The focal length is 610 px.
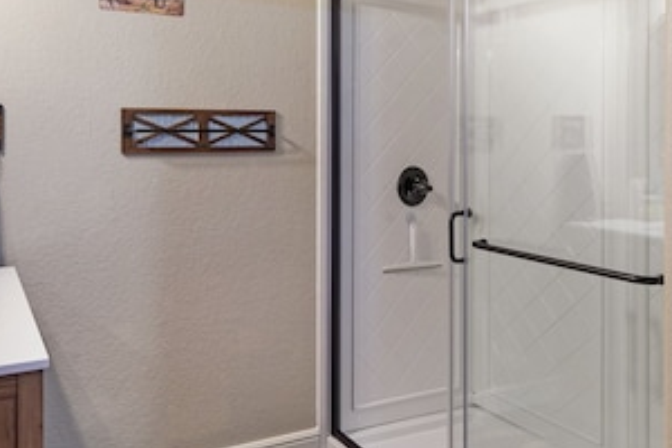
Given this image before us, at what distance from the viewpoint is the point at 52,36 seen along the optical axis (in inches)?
75.6

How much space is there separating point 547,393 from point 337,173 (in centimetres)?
112

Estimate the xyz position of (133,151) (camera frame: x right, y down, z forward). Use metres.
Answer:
(-0.73, -0.26, 2.10)

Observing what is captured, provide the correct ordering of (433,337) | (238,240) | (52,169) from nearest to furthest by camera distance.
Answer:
(52,169) → (238,240) → (433,337)

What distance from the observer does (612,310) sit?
2.29 m

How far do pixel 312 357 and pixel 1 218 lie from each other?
1311mm

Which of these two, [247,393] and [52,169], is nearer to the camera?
[52,169]

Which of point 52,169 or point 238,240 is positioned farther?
point 238,240

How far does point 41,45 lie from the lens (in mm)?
1907

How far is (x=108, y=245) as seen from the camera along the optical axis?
2109mm

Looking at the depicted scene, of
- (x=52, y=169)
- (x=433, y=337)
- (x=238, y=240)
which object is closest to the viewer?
(x=52, y=169)

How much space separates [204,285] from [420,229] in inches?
39.0

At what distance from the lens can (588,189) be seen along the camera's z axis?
2.20 metres

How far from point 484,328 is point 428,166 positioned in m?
0.71

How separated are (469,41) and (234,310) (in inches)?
53.0

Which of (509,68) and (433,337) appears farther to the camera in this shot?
(433,337)

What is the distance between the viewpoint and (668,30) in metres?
1.09

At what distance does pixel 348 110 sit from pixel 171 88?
749 mm

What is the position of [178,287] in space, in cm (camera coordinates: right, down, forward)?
(-59, 23, 225)

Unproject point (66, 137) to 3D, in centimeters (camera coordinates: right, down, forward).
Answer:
(-92, -30, 199)

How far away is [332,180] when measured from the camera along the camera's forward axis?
2.51m

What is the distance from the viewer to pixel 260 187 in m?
2.38

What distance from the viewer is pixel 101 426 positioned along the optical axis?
2.18 metres
